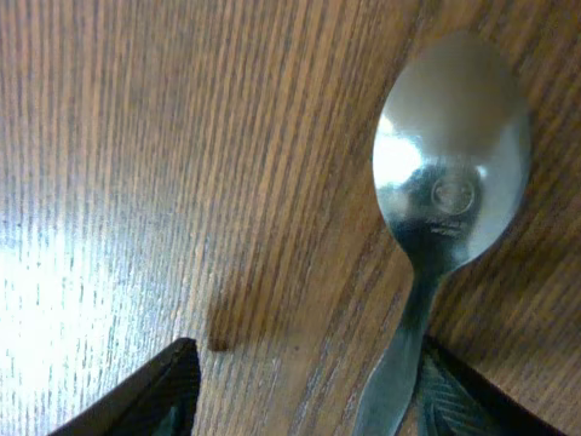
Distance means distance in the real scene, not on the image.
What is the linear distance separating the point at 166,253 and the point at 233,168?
0.03 meters

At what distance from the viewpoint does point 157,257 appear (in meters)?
0.10

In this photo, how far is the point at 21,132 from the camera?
0.09m

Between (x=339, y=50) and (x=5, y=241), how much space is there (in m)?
0.09

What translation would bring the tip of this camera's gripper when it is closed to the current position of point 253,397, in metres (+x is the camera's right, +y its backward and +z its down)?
(-0.013, -0.012, 0.015)

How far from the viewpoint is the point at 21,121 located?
3.45 inches

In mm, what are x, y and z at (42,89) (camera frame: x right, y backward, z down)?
(-52, -84, -27)

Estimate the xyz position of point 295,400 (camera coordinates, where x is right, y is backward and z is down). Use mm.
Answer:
(2, -105, 49)

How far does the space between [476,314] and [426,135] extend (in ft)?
0.15

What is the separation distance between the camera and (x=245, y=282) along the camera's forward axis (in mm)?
95

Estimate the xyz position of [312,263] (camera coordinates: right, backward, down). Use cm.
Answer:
(0.5, -9.1, 1.0)

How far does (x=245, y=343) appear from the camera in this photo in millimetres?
101

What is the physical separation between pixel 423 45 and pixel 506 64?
0.02 meters

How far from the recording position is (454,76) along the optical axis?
2.80 inches

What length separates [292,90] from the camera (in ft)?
0.26

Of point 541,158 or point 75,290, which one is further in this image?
point 75,290

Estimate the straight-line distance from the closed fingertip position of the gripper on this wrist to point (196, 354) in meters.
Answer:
0.03

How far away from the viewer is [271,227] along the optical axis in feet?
0.29

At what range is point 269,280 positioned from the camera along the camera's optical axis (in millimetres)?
94

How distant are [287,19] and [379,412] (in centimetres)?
9.5

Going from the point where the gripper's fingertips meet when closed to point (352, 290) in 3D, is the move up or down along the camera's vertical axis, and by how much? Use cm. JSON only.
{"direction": "up", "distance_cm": 1.7}

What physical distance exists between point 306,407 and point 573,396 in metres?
0.07

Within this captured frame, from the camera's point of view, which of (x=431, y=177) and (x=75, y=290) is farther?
(x=75, y=290)

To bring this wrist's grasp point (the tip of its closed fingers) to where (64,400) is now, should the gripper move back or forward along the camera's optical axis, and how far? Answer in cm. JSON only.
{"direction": "forward", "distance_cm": 2.1}

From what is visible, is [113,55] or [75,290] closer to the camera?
[113,55]
